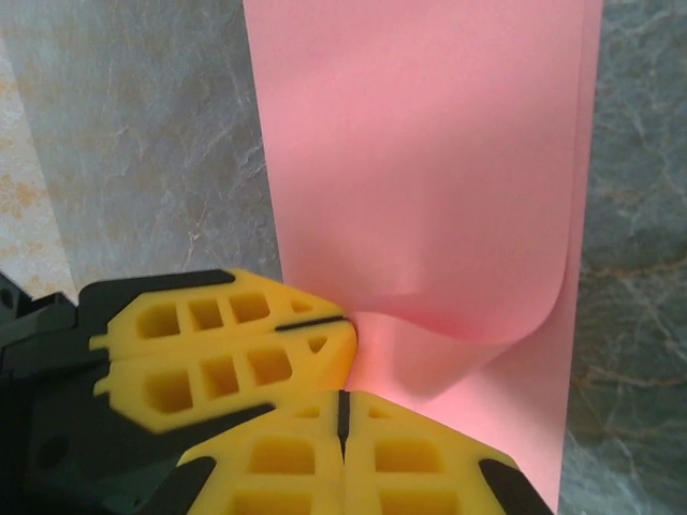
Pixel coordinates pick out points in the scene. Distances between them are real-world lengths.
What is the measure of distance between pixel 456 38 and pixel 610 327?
6.2 cm

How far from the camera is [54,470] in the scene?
0.083 m

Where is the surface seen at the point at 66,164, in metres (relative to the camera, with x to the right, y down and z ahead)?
(-0.272, -0.086, 0.401)

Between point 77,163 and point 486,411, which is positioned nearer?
point 486,411

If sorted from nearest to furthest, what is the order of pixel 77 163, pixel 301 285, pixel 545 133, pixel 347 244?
pixel 545 133, pixel 347 244, pixel 301 285, pixel 77 163

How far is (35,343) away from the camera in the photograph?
3.75 inches

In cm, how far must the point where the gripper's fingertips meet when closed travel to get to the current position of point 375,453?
2.7

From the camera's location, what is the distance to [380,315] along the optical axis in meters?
0.118

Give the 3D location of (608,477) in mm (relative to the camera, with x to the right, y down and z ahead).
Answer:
(51, 44, 82)

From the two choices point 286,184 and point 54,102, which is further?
point 54,102

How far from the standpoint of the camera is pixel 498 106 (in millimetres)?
80

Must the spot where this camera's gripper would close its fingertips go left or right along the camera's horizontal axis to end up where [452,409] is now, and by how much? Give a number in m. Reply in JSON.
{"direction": "right", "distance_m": 0.027}

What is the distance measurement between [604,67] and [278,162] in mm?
96

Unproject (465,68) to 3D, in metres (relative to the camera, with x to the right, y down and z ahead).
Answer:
(0.023, -0.037, 0.083)

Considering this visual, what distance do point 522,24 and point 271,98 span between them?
82 mm

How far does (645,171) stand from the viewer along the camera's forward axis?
0.065 m

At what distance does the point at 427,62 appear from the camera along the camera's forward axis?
0.291ft

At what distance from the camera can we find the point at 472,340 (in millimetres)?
98

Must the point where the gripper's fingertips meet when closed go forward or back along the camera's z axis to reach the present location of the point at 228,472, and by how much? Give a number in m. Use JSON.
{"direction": "back", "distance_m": 0.034}

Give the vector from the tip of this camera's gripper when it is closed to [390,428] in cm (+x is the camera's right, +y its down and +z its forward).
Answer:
(0.7, -0.5, -2.1)

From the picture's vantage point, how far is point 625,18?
0.063 m

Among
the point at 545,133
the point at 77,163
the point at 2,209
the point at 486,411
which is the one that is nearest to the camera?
the point at 545,133

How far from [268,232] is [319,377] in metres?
0.065

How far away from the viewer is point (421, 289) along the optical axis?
0.346 feet

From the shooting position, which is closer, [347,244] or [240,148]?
[347,244]

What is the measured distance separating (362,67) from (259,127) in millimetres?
51

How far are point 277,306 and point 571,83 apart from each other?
87mm
